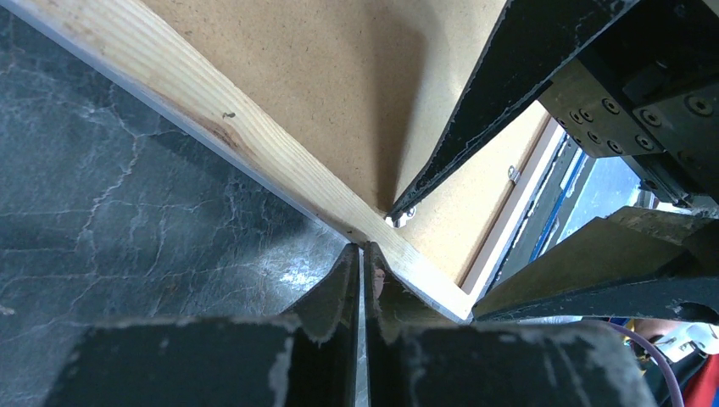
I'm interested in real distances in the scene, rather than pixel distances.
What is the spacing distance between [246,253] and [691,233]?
0.460ft

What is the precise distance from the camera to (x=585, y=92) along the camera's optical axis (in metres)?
0.12

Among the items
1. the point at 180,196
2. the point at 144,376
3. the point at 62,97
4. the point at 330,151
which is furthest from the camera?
the point at 330,151

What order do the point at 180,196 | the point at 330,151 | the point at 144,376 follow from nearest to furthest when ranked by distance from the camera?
1. the point at 144,376
2. the point at 180,196
3. the point at 330,151

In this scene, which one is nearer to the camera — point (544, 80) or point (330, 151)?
point (544, 80)

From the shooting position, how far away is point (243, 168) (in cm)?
10.2

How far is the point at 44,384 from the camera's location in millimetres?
99

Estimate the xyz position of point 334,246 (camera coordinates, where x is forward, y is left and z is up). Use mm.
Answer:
(164, 14, -19)

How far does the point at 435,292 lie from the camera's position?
0.680 ft

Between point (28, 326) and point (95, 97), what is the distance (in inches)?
2.39

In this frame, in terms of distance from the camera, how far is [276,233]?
13.9cm

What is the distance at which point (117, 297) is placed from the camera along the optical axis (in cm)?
10.6

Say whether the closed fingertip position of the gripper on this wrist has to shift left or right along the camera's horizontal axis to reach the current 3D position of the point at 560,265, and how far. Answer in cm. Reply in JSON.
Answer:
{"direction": "right", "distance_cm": 7.6}

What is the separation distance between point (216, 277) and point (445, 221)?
128mm

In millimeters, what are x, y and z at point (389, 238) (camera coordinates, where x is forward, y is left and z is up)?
(160, -11, -15)

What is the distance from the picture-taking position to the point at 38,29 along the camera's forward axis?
73 millimetres

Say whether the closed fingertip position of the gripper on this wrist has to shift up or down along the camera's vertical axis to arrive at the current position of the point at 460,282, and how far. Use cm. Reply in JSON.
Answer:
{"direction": "down", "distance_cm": 3.4}

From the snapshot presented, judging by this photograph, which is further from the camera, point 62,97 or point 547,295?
point 547,295

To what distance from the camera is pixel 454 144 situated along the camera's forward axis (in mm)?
119

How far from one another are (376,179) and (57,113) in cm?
10.4

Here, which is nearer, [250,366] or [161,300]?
[250,366]

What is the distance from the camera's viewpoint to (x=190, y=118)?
0.285 feet

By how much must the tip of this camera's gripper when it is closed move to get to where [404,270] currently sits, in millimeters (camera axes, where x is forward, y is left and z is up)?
(27, -21, -13)

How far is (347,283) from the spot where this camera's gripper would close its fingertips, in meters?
0.05

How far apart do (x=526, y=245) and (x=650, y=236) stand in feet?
0.82

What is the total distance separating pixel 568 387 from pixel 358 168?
0.395 feet

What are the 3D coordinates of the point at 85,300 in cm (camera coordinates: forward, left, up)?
(10.0, 7.7, -2.6)
